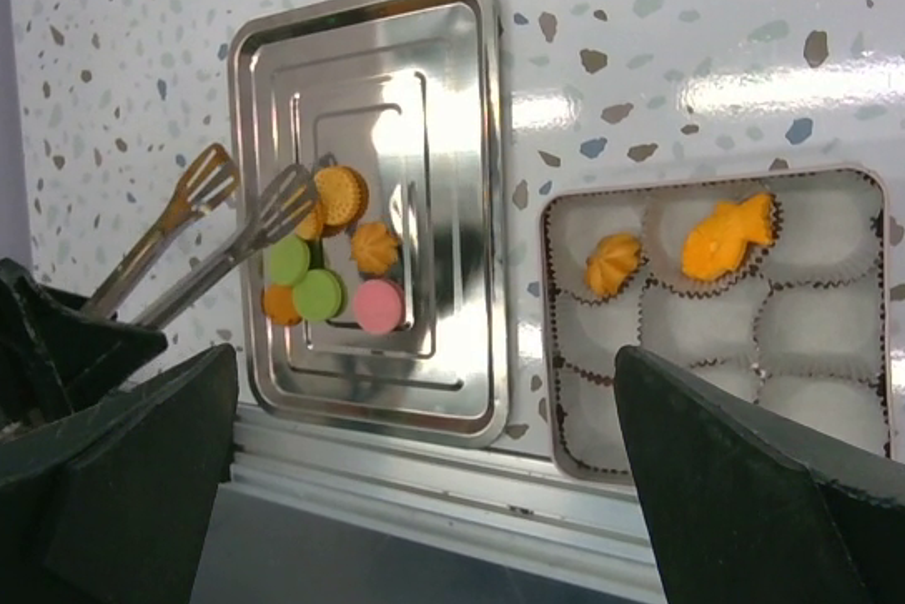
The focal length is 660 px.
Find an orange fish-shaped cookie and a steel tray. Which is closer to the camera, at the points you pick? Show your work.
Orange fish-shaped cookie: at (714, 247), depth ≈ 37.5 cm
Steel tray: at (375, 80), depth ≈ 51.2 cm
Depths: 37.5 < 51.2
Answer: orange fish-shaped cookie
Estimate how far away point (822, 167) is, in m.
0.326
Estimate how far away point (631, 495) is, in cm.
44.3
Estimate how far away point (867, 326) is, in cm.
34.0
